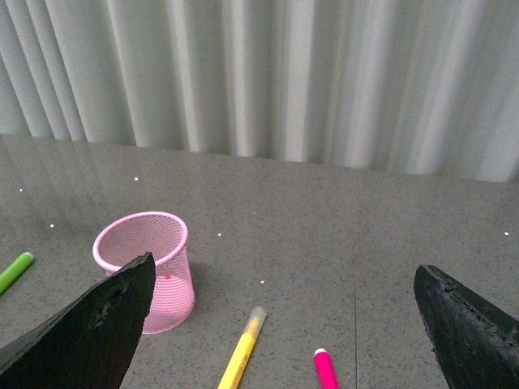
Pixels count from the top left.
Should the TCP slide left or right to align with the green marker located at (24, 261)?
Left
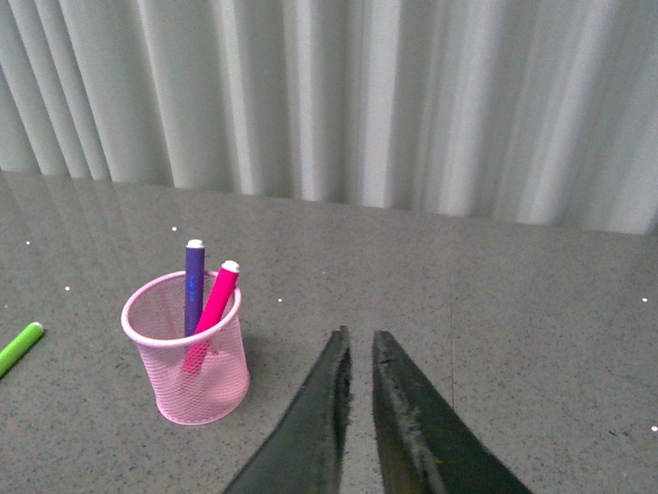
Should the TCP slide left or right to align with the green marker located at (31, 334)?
Left
